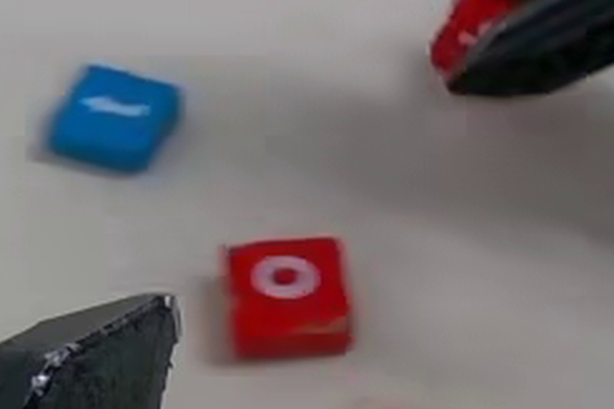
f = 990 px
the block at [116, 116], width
I'd estimate 0.031m.
